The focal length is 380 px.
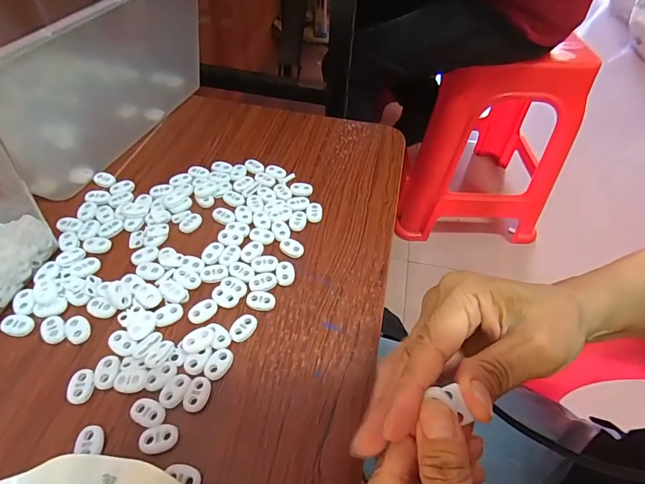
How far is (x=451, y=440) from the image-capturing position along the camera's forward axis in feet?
0.542

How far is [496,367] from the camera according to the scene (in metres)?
0.184

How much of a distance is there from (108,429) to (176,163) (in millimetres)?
260

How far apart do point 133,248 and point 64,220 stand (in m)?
0.073

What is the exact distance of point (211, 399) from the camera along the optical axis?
10.19 inches

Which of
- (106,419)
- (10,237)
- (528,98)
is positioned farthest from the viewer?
(528,98)

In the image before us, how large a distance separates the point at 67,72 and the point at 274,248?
40.4 centimetres

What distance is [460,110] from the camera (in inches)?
32.24

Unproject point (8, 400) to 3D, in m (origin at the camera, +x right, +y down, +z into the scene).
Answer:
(-0.211, 0.107, 0.259)

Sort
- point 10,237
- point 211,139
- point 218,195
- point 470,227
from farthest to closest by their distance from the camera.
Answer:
point 470,227
point 211,139
point 218,195
point 10,237

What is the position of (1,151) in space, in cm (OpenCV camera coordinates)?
(-32.8, -9.2, 39.3)

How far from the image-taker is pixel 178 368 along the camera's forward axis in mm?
270

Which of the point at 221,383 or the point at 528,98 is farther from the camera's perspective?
the point at 528,98

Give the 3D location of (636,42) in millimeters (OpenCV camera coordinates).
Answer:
(1494, -949, 1832)

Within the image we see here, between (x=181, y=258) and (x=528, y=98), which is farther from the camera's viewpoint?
(x=528, y=98)

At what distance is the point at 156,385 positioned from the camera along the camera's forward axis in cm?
26.0

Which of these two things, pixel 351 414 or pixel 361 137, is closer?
pixel 351 414

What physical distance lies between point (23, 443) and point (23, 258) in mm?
136

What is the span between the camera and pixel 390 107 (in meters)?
1.007

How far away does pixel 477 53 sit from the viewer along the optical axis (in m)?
0.699

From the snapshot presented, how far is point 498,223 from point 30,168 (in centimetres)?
104.4

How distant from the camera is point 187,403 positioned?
253 millimetres

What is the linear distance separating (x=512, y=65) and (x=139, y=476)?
853 millimetres
